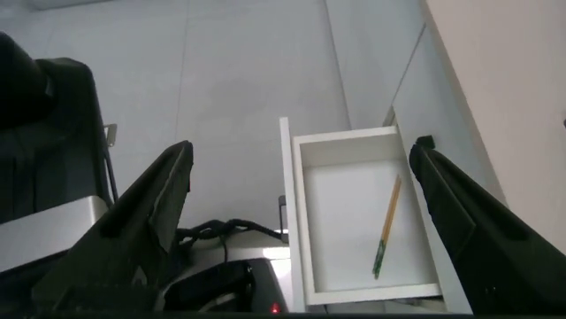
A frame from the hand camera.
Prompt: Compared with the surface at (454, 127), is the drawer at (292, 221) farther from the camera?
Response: Yes

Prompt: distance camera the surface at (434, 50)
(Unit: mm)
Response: Around 366 mm

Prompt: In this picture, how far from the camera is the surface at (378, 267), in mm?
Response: Around 607 mm

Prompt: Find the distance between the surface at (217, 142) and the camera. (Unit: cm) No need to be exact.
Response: Around 123 cm

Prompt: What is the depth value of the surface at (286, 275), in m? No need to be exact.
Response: Around 0.78 m

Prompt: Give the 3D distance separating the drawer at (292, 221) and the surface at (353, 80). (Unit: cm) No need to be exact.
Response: Around 54 cm

